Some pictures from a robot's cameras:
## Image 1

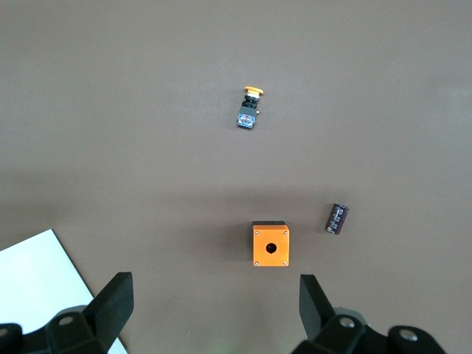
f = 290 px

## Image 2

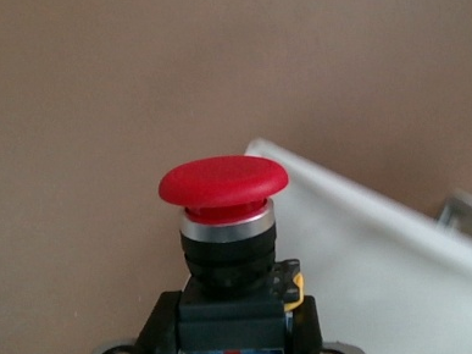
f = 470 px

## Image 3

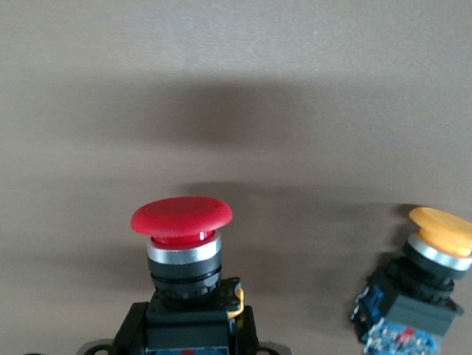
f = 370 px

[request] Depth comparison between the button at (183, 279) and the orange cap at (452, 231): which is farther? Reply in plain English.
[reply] When the button at (183, 279) and the orange cap at (452, 231) are compared by camera distance, the farther is the orange cap.
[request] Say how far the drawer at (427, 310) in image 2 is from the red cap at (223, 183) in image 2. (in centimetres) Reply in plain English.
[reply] Measured point to point, the drawer at (427, 310) in image 2 and the red cap at (223, 183) in image 2 are 19.8 cm apart.
